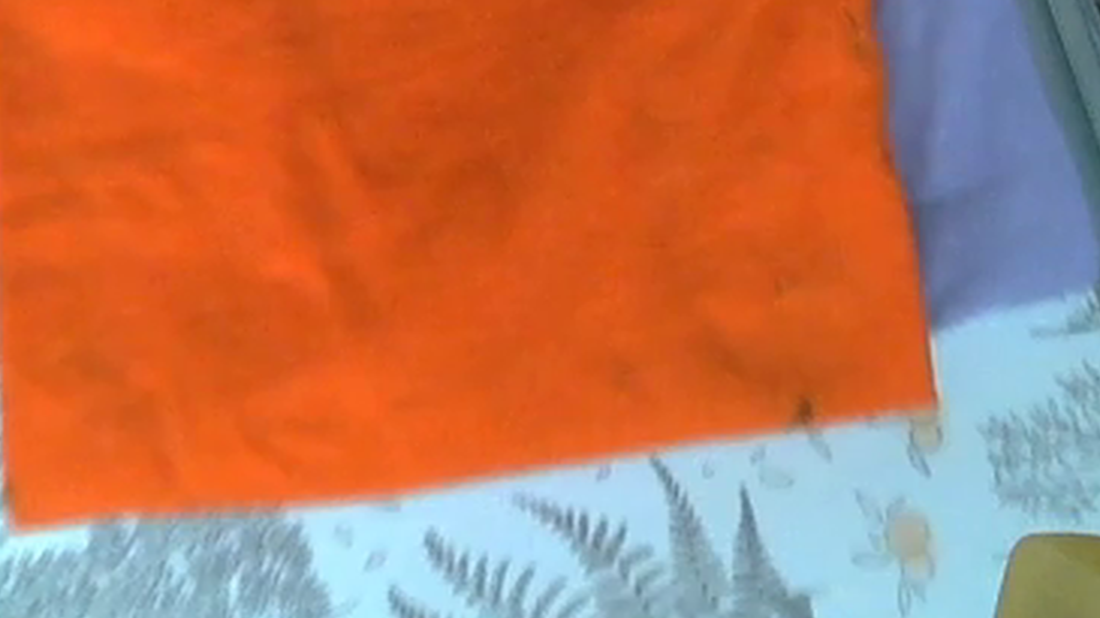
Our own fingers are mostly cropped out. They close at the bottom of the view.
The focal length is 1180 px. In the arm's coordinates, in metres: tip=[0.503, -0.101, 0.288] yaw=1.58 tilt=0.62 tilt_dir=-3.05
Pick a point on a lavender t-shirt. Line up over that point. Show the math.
Lavender t-shirt: pixel (977, 28)
Going straight down, the gripper lands at: (454, 429)
Error right in the picture ≈ 0.155 m
Error up in the picture ≈ 0.111 m
Picture right, in the arm's axes = (cos(yaw), sin(yaw)) = (cos(1.58), sin(1.58)) = (-0.009, 1.000)
Picture up, in the arm's axes = (-sin(yaw), cos(yaw)) = (-1.000, -0.009)
Move = error right · picture right + error up · picture up = 0.155 · (-0.009, 1.000) + 0.111 · (-1.000, -0.009) = (-0.112, 0.154) m
New position = tip + move = (0.503, -0.101) + (-0.112, 0.154) = (0.391, 0.053) m
Distance to move = √((-0.112)² + 0.154²) = 0.190 m
Lined up before moving (within 0.02 m)? 0.190 ≥ 0.02, so no
